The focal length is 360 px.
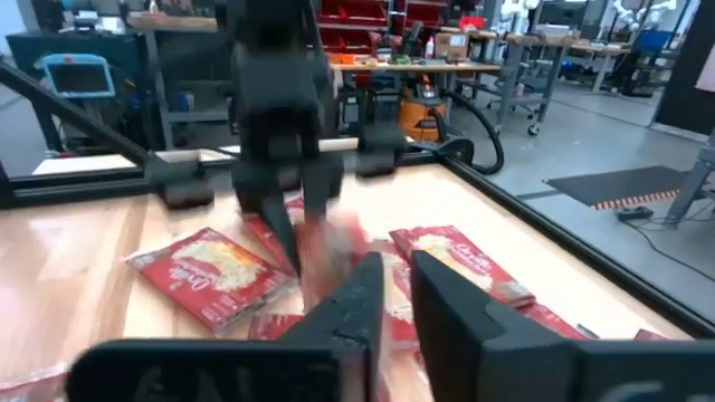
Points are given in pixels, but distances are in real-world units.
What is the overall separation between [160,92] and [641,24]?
573.7cm

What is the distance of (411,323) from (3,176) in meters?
0.57

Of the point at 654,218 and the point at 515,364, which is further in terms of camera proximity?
the point at 654,218

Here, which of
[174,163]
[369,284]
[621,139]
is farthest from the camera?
[621,139]

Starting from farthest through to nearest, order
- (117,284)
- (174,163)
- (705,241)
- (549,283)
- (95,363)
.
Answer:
(705,241) > (549,283) > (117,284) > (174,163) > (95,363)

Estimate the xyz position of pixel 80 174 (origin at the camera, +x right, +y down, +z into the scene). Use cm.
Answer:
(-43.7, -4.5, 56.1)

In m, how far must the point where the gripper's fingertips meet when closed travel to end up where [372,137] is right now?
0.17

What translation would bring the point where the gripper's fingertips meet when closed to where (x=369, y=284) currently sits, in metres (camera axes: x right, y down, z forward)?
(-0.008, -0.001, -0.029)

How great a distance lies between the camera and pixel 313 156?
26.3 cm

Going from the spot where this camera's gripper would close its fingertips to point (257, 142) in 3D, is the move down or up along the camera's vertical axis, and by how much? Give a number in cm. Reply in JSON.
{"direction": "up", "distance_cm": 6.0}

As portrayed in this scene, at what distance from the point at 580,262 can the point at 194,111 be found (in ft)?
9.84

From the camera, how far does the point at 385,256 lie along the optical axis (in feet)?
1.44

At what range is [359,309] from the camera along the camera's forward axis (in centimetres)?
6.8

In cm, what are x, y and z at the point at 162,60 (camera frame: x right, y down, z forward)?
(-131.8, -95.6, 240.4)

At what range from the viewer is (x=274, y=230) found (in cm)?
24.6

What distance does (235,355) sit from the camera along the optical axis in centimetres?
3.5

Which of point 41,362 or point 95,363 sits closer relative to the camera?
point 95,363

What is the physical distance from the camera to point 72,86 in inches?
82.01

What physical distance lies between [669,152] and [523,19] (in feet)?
6.47

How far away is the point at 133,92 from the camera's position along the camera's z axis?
7.815 feet

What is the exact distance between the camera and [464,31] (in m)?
3.59

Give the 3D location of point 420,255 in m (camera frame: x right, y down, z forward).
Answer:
(0.017, 0.015, 0.101)

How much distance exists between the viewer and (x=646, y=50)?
15.652ft

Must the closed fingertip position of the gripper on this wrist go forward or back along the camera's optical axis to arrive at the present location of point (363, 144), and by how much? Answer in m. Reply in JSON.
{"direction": "forward", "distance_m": 0.158}

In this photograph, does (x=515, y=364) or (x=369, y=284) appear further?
(x=369, y=284)

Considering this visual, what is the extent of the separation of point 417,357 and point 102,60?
2.50m

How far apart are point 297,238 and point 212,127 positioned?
307.7 centimetres
